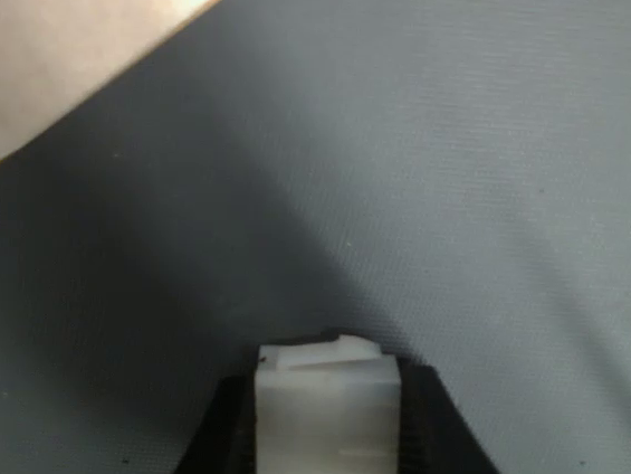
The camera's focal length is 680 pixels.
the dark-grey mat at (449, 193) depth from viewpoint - 11.3 cm
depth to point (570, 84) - 10.8 cm
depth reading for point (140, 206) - 11.5 cm
